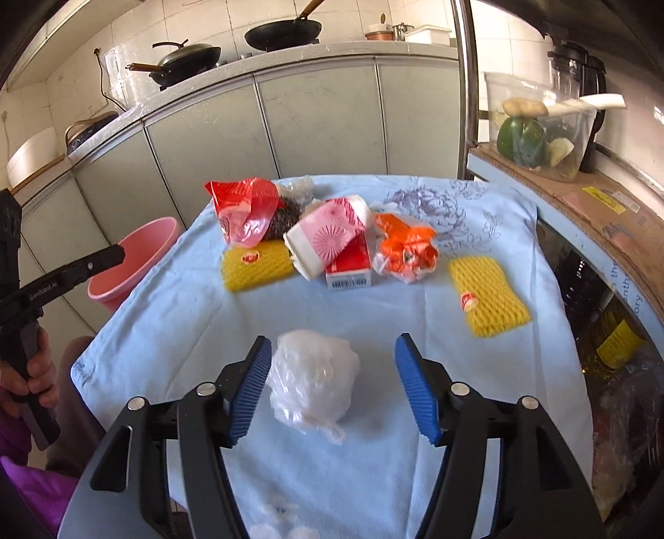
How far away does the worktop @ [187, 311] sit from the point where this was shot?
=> The distance between the lens and the worktop @ [187, 311] is 24.4 cm.
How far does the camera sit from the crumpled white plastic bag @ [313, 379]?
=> The distance between the lens and the crumpled white plastic bag @ [313, 379] is 12.9 cm.
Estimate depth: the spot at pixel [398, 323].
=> The depth of the spot at pixel [398, 323] is 20.2 cm.
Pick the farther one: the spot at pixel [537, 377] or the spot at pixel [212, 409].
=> Of the spot at pixel [537, 377] and the spot at pixel [212, 409], the more distant from the viewpoint is the spot at pixel [537, 377].
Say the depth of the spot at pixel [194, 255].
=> Seen from the camera, the spot at pixel [194, 255] lies at a depth of 32.3 cm.
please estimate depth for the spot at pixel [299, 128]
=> The spot at pixel [299, 128] appears at a camera distance of 72.7 cm.
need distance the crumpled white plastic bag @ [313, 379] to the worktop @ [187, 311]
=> The crumpled white plastic bag @ [313, 379] and the worktop @ [187, 311] sit about 18.9 cm from each other.
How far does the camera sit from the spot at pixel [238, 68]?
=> From the viewpoint of this photo, the spot at pixel [238, 68] is 53.5 cm away.
